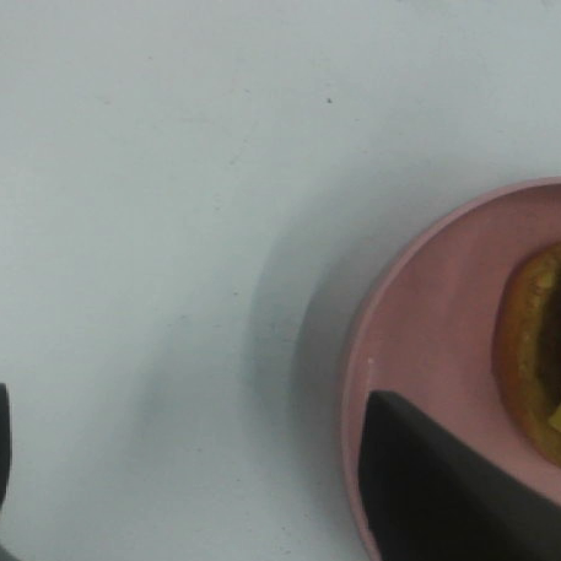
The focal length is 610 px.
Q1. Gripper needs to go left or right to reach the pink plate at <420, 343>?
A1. right

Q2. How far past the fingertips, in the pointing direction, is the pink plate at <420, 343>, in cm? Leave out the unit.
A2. 12.2

